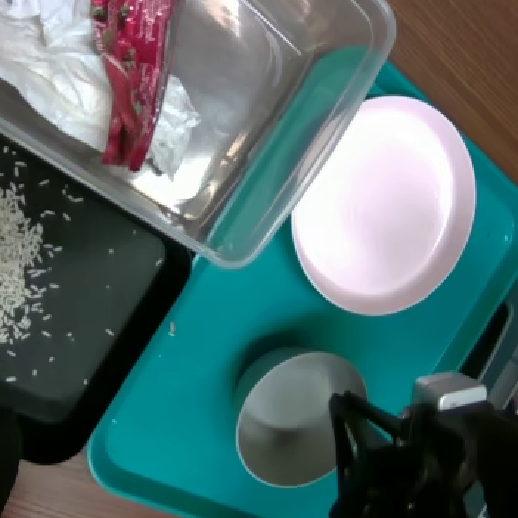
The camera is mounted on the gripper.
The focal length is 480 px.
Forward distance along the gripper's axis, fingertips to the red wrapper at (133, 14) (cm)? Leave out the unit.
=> 24.8
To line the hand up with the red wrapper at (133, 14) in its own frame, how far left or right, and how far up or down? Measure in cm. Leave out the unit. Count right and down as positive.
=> -7.0, -7.8
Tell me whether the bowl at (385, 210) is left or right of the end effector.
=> right
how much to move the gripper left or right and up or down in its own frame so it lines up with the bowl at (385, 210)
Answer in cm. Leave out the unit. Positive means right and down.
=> 11.9, 7.7
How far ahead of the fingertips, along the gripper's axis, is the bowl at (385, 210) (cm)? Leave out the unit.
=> 33.1
